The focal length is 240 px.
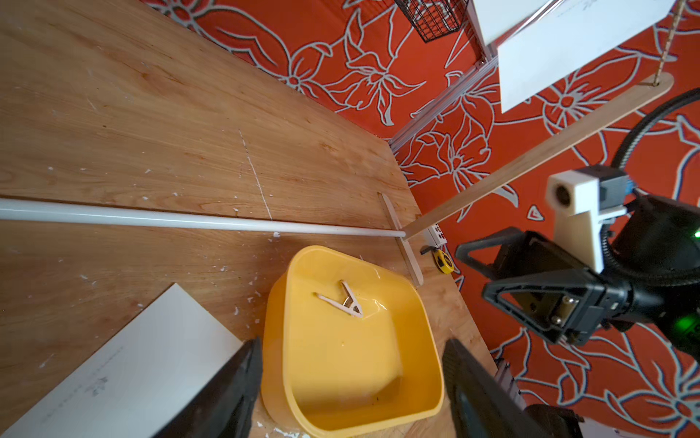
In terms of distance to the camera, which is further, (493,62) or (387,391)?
(493,62)

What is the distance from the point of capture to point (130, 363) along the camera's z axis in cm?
18.0

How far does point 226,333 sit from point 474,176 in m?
0.77

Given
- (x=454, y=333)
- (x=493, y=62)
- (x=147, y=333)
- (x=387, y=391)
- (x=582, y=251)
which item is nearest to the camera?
(x=147, y=333)

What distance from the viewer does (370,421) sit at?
232 mm

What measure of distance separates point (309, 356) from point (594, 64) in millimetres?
885

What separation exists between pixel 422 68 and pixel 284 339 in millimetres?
750

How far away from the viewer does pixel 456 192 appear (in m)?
0.80

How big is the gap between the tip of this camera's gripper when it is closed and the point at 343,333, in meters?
0.25

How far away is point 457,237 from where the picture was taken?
0.79 m

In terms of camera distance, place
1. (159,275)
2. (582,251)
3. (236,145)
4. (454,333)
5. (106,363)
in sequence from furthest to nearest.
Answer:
1. (454,333)
2. (236,145)
3. (582,251)
4. (159,275)
5. (106,363)

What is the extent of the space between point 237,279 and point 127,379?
107 mm

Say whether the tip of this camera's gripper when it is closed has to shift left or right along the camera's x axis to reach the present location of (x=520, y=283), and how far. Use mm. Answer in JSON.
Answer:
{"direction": "right", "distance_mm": 167}

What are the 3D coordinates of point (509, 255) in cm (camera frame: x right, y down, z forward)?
(18.7, 5.0, 29.7)

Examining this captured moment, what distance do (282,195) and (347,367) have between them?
241 mm

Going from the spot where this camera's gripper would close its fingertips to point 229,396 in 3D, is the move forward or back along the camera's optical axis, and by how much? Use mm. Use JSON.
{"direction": "back", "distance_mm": 23}

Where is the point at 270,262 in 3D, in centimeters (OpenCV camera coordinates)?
(-10.4, 5.9, 30.5)

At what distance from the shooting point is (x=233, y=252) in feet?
0.91

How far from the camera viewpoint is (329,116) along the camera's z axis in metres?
0.64

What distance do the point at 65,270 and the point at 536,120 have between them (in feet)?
3.01

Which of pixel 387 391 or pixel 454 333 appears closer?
pixel 387 391

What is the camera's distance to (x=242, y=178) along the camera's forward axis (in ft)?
1.11

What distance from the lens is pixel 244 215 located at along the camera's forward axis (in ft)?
1.03

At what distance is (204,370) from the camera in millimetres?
208

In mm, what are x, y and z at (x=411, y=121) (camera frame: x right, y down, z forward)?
(206, -305, 890)

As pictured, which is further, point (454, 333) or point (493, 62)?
point (493, 62)

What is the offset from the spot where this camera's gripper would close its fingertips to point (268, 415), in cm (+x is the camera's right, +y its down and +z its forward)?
(-7.8, 12.4, 12.9)
